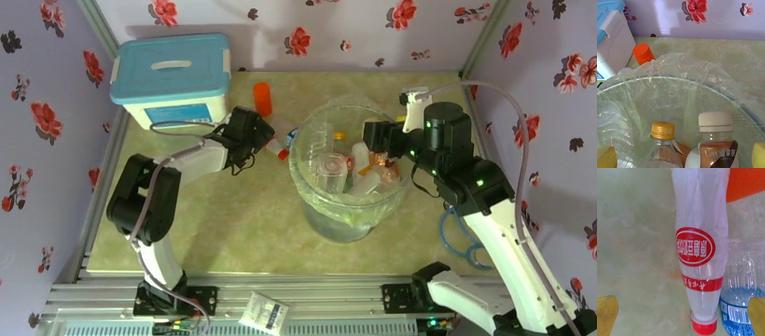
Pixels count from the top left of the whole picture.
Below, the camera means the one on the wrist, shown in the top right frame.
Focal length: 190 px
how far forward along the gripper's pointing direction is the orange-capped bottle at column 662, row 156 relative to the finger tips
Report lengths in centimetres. Approx. 10.0 centimetres
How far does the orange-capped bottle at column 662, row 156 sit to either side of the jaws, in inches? Left 0.9 inches
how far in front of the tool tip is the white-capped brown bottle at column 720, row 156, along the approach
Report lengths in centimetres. Approx. 4.6 centimetres
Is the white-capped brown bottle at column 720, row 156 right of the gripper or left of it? Right
